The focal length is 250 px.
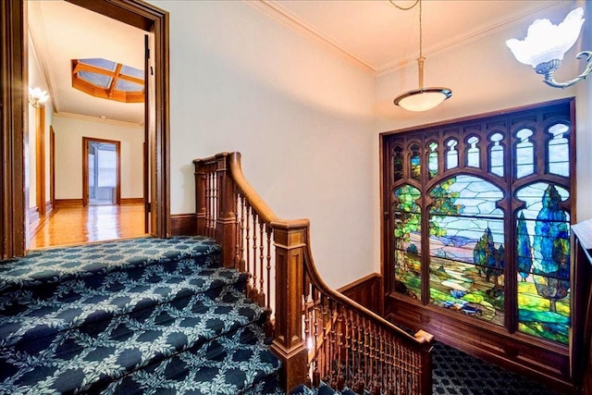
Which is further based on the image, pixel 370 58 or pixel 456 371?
pixel 370 58

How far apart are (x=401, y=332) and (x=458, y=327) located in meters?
1.87

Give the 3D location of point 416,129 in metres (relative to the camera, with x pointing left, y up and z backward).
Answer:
(-1.74, 0.97, -3.65)

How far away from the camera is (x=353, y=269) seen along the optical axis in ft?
12.2

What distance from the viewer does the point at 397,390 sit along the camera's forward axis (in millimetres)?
2309

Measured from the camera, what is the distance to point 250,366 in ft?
4.47

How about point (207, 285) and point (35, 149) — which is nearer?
point (207, 285)

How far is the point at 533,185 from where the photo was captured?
9.40 feet

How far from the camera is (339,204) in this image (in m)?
3.54

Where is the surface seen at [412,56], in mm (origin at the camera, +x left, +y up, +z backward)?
(-1643, 1990, -3584)

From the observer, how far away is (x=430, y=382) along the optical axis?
91.2 inches

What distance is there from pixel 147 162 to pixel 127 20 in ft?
3.91

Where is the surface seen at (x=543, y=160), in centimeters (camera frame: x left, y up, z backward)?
(-270, 40, -277)

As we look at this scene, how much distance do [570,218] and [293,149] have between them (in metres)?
2.97

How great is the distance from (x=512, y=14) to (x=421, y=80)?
4.58ft

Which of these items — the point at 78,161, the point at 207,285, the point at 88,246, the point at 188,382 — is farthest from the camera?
the point at 78,161

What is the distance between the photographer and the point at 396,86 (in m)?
3.84

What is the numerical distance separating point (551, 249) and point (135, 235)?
4.31 metres

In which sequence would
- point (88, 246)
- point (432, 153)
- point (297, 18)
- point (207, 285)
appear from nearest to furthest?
point (207, 285), point (88, 246), point (297, 18), point (432, 153)

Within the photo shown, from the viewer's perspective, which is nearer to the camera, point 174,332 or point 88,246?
point 174,332

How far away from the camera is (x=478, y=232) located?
326 cm

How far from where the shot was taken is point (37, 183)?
13.1 feet

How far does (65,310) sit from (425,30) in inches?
164
